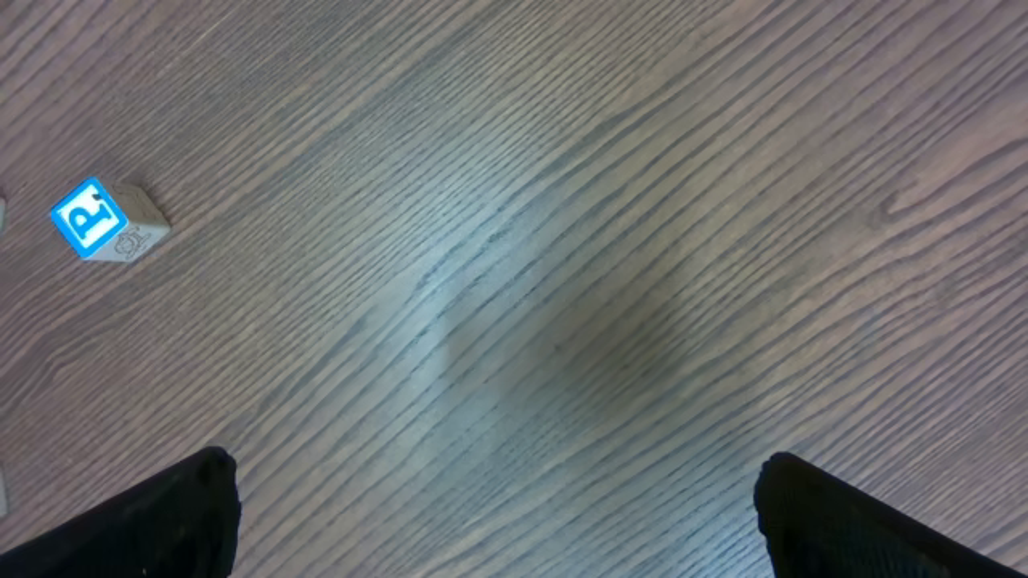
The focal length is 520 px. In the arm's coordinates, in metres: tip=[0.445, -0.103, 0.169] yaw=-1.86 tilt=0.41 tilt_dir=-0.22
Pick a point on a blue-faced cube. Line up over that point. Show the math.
Blue-faced cube: at (108, 222)
Spot straight below the gripper: (520, 348)
Error right in the image: about -0.198 m
Error up in the image: about 0.062 m
Image right, in the arm's axes = (cos(yaw), sin(yaw)) = (cos(-1.86), sin(-1.86)) = (-0.285, -0.958)
Image up, in the arm's axes = (-sin(yaw), cos(yaw)) = (0.958, -0.285)
Move = error right * image right + error up * image up = -0.198 * (-0.285, -0.958) + 0.062 * (0.958, -0.285) = (0.116, 0.172) m
Target = tip + move = (0.445, -0.103) + (0.116, 0.172) = (0.561, 0.069) m
Distance to move = sqrt(0.116^2 + 0.172^2) = 0.207 m
Lined up before moving (within 0.02 m)? 0.207 >= 0.02, so no
